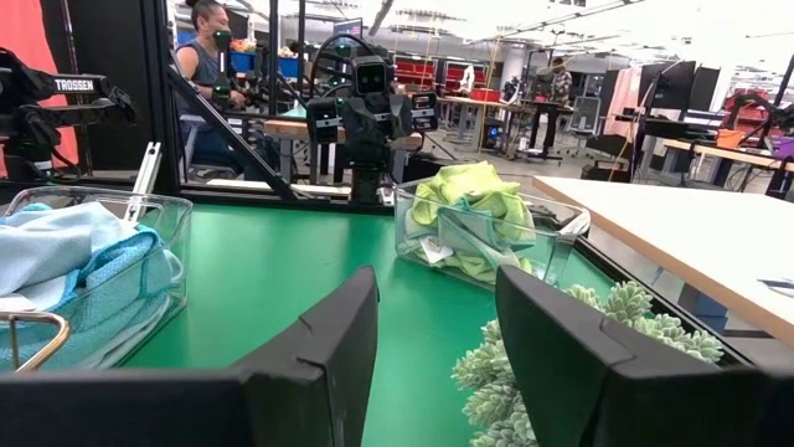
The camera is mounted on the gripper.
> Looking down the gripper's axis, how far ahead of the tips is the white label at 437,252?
The along-axis distance from the fingertips to the white label at 437,252 works out to 15.9 in.
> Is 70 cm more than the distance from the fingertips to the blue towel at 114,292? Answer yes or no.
yes
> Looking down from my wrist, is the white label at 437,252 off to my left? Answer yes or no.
no
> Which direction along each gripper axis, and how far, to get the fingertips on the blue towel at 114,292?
In the gripper frame, the offset from the fingertips to the blue towel at 114,292 is 9.1 in left, 4.1 in down and 7.0 in forward.
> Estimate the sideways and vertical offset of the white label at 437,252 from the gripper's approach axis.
In the gripper frame, pointing the fingers straight at the white label at 437,252 calls for a shift of 1.8 in right and 6.8 in down.
